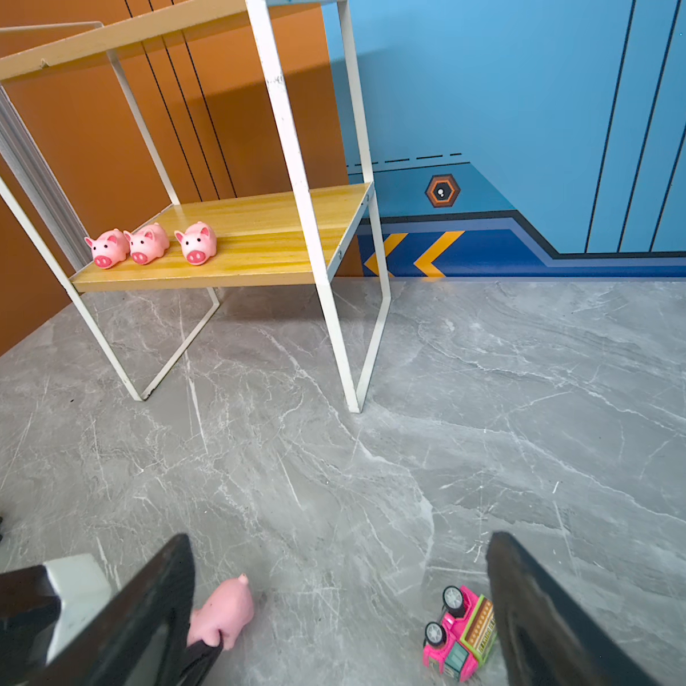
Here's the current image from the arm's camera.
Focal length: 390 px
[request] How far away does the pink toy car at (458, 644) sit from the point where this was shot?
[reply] ~227 mm
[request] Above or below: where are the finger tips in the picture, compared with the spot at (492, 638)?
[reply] above
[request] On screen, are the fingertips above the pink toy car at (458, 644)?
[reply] yes
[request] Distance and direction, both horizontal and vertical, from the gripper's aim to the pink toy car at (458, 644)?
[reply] right: 72 mm, down: 170 mm
